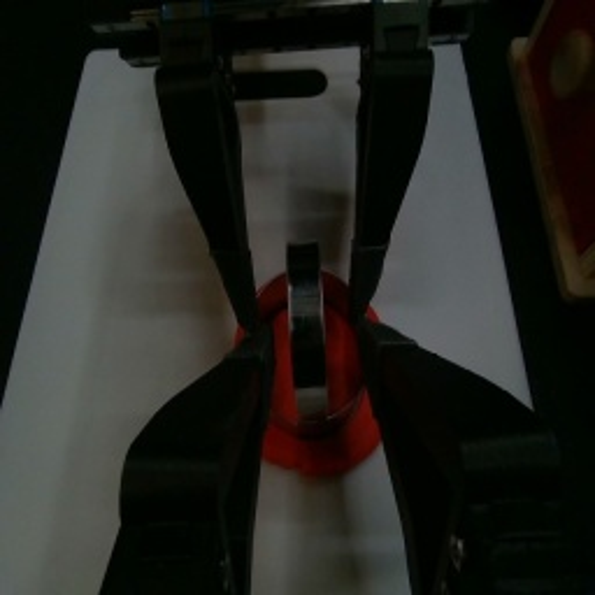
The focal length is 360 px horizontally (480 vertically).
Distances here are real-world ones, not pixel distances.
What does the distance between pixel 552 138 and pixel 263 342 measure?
0.20m

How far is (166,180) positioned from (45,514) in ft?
0.50

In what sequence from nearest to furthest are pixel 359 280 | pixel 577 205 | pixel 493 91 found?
1. pixel 359 280
2. pixel 577 205
3. pixel 493 91

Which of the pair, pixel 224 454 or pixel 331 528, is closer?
pixel 224 454

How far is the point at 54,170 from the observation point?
242 millimetres

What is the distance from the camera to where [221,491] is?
7.3cm

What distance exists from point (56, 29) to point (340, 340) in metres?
0.30

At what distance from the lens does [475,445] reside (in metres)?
0.07

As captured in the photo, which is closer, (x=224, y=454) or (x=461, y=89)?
(x=224, y=454)

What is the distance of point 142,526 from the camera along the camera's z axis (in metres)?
0.07

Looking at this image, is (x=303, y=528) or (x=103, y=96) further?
(x=103, y=96)

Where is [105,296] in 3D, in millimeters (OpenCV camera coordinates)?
(-110, -1, 210)

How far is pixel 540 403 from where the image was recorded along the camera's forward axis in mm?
180

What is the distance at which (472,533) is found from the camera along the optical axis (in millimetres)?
68

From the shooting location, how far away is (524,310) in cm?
19.6

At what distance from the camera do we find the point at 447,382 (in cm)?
9.1

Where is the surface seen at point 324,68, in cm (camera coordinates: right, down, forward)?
(2.1, -12.5, 26.2)

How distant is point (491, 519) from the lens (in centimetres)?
6.9

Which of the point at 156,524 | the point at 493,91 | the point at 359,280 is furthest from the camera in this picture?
the point at 493,91

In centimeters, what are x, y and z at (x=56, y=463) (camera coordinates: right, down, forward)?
(-12.0, 6.2, 18.1)

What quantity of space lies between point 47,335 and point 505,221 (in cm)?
27.0

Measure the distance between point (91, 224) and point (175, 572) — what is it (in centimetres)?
20.7

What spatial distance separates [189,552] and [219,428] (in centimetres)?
1.9
